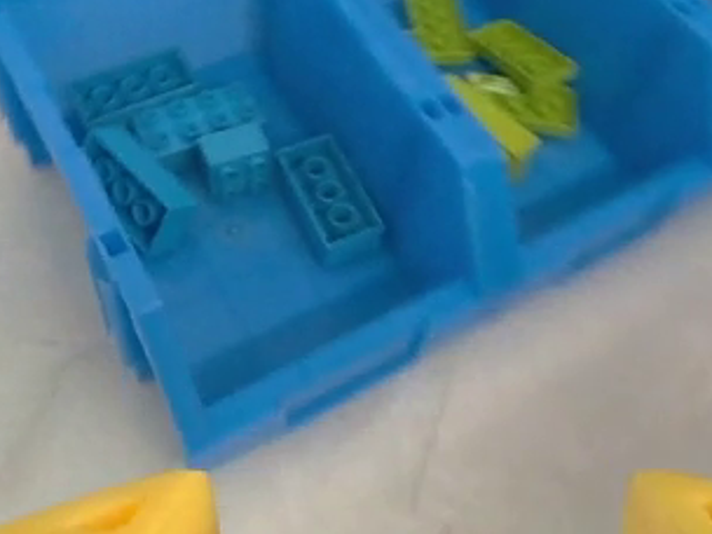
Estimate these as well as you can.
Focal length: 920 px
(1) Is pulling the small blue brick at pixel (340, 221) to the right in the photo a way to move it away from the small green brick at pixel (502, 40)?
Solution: no
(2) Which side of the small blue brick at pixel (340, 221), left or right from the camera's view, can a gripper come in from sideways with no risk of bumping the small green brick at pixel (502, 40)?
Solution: left
